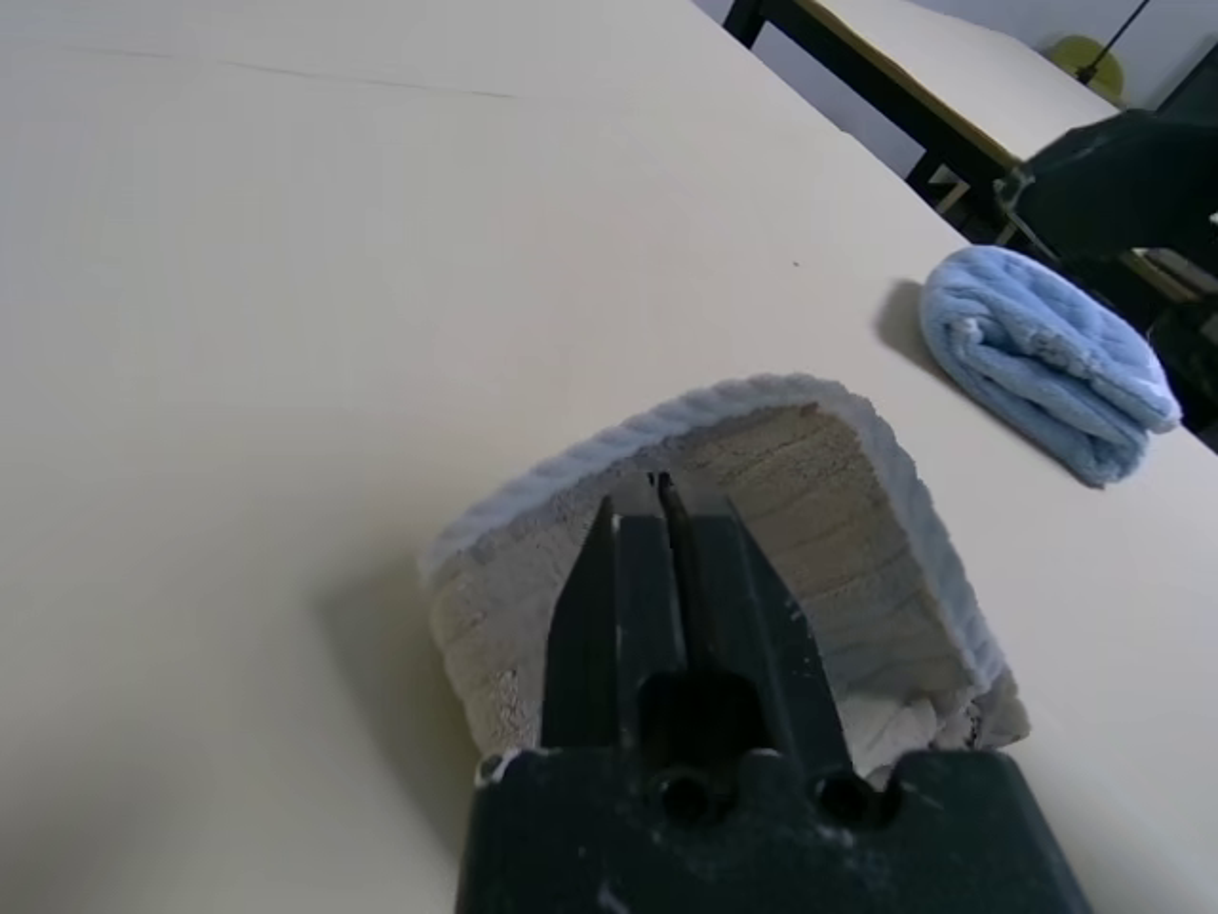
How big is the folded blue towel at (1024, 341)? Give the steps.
True size ≈ 15.4 cm
Edge pixels: (932, 271), (1150, 437)
Size in the image = √((1150 - 932)² + (437 - 271)²) = 274 px
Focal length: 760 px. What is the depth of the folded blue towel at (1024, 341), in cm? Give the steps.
Distance = focal length × true size / size in the image = 760 × 15.4 / 274 = 42.7 cm
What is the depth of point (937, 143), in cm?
124.3
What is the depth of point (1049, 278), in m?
0.471
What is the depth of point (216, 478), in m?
0.218
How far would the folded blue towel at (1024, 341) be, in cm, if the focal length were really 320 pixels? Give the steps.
Distance = focal length × true size / size in the image = 320 × 15.4 / 274 = 18.0 cm
